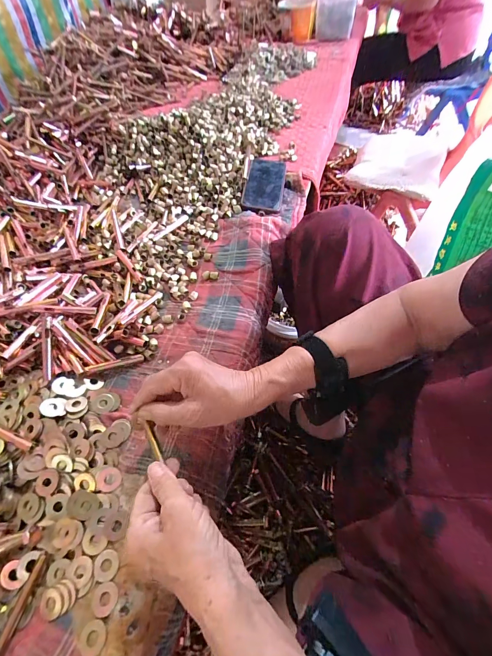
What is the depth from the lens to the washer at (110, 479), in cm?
34.4
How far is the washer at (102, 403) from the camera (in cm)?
39.5
